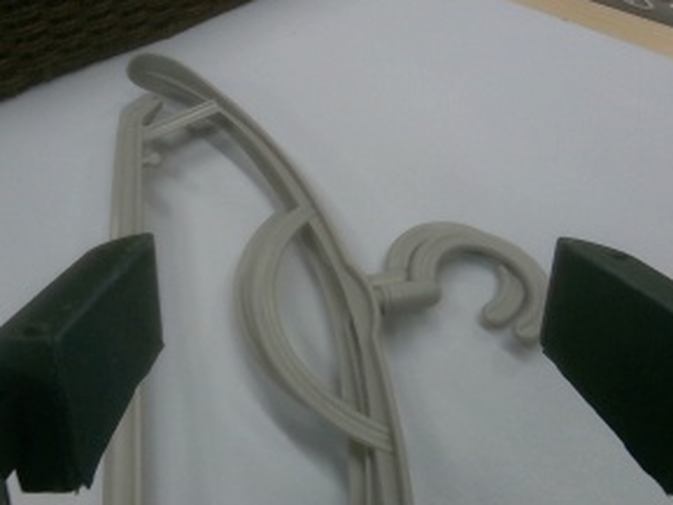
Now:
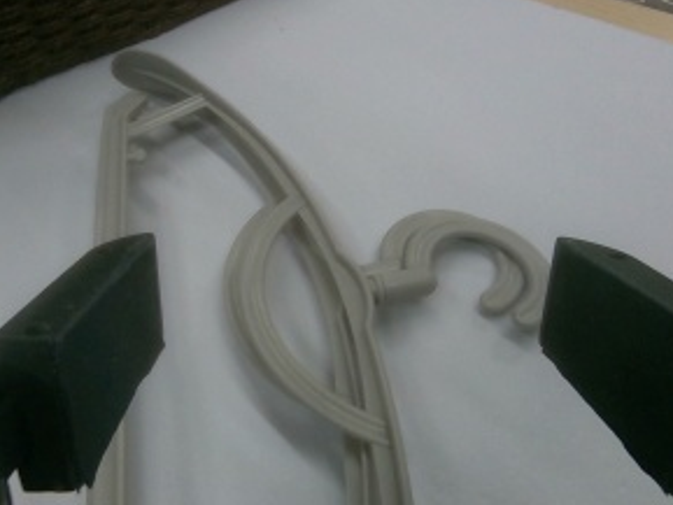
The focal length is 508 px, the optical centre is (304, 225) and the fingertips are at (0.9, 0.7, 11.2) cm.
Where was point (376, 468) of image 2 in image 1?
[379, 474]
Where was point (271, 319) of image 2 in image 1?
[281, 325]
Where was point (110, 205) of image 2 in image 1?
[125, 208]
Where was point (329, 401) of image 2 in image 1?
[335, 407]
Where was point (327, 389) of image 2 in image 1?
[333, 395]
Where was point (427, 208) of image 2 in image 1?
[433, 219]
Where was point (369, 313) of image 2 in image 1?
[375, 322]
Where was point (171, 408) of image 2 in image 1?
[182, 408]
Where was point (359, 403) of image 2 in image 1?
[364, 410]
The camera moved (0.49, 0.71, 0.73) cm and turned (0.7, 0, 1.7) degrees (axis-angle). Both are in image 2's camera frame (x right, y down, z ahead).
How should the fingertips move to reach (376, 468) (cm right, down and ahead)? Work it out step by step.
Same point in image 1: (379, 474)
Lens distortion: small
With the camera's turn undone = (379, 474) rotated by (-0.7, 0, -1.7) degrees = (387, 479)
Parallax in x = 387 − 376 = 11 px
Pixels from centre = 387 − 304 = 83 px
Depth = (focal length × move right − pixels from centre × move ahead) / parallax = (508 × 0.49 − 83 × 0.73) / 11 = (248.92 − 60.59) / 11 = 188.33 / 11 = 17.1 cm
Right of the camera = (x − centre x) × depth / focal length = (376 − 304) × 17.1 / 508 = 2.4 cm
Down from the camera = (y − centre y) × depth / focal length = (468 − 225) × 17.1 / 508 = 8.2 cm
Offset = (right, down, depth) − fingertips = (2.4, 8.2, 17.1) − (0.9, 0.7, 11.2) = (1.5, 7.5, 5.9) cm
If I closed now, would that point be between the fingertips? no
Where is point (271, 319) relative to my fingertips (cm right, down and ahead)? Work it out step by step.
Same point in image 1: (281, 325)
Lens distortion: small
With the camera's turn undone = (281, 325) rotated by (-0.7, 0, -1.7) degrees = (284, 332)
Parallax in x = 284 − 271 = 13 px
Pixels from centre = 284 − 304 = -20 px
Depth = (focal length × move right − pixels from centre × move ahead) / parallax = (508 × 0.49 − (-20) × 0.73) / 13 = (248.92 − (-14.6)) / 13 = 263.52 / 13 = 20.3 cm
Right of the camera = (x − centre x) × depth / focal length = (271 − 304) × 20.3 / 508 = -1.3 cm
Down from the camera = (y − centre y) × depth / focal length = (319 − 225) × 20.3 / 508 = 3.8 cm
Offset = (right, down, depth) − fingertips = (-1.3, 3.8, 20.3) − (0.9, 0.7, 11.2) = (-2.2, 3.1, 9.1) cm
If I closed now, would that point be between the fingertips? no
